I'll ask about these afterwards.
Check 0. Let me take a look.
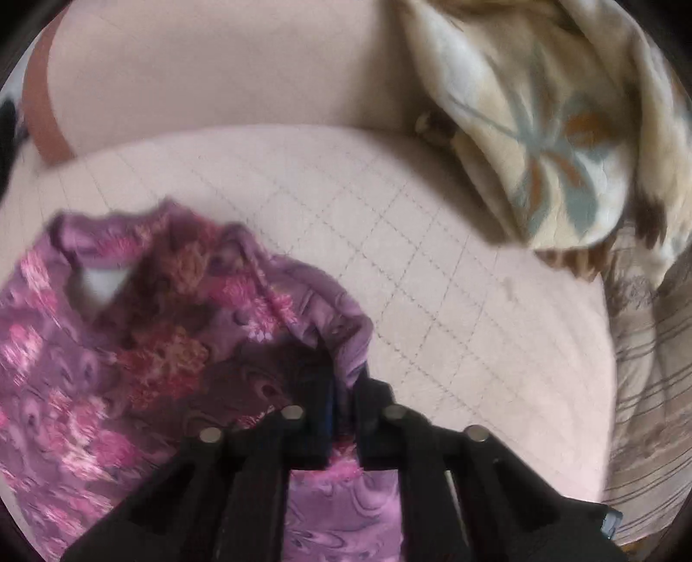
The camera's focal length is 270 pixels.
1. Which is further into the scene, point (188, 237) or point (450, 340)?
The farther one is point (450, 340).
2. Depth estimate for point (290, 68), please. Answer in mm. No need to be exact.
The depth is 168 millimeters.
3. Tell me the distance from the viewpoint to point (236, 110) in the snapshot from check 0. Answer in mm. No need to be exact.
Depth: 193 millimeters.
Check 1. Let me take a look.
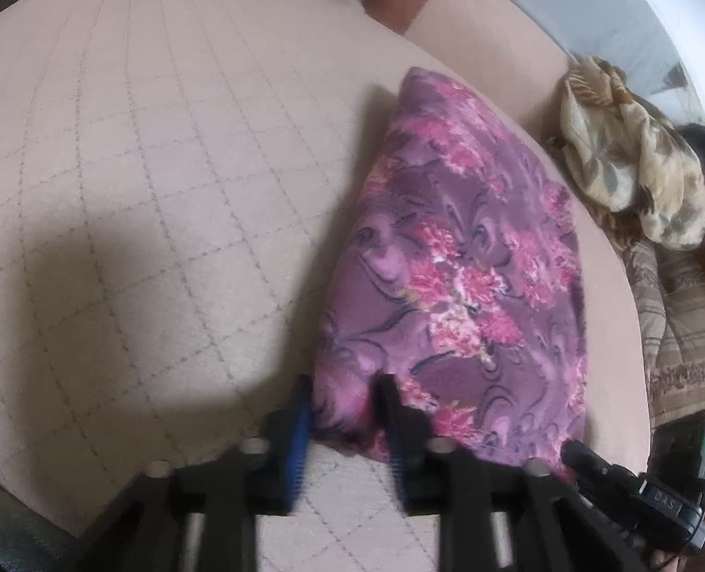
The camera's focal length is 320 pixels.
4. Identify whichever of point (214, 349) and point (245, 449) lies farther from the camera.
I'd go with point (214, 349).
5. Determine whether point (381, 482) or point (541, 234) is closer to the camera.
The nearer one is point (381, 482).
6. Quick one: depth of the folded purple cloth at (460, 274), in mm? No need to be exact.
I'd say 157 millimeters.
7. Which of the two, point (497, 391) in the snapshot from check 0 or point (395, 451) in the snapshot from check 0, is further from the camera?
Point (497, 391) in the snapshot from check 0 is deeper.
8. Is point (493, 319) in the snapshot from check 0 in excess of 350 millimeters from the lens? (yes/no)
no
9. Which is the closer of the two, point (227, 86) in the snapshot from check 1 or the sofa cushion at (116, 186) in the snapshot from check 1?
The sofa cushion at (116, 186) in the snapshot from check 1, it seems.
